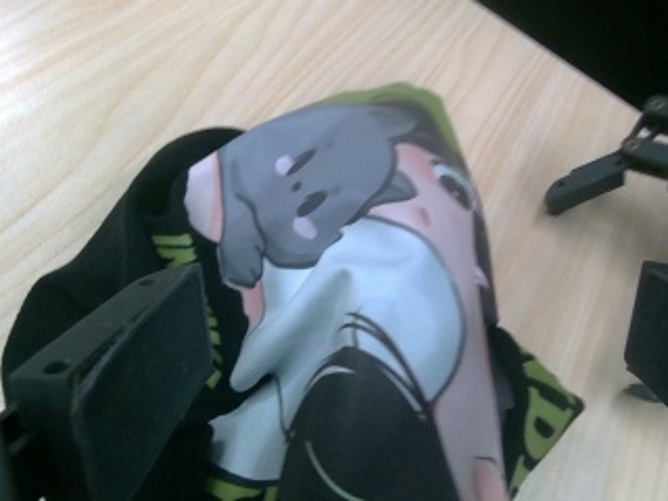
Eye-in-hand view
Which is nearest the camera out of the spot at pixel (476, 84) and the spot at pixel (103, 38)?
=> the spot at pixel (103, 38)
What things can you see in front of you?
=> I can see a crumpled, cartoon-printed item, black material with green lettering, a light wood-grain surface and black gripper parts.
What's the depth to the spot near (349, 314) (mm)?
=> 98mm
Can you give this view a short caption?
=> Cartoon-printed fabric on a wooden surface
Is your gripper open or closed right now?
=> Open
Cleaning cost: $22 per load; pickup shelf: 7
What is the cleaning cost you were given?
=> $22 per load
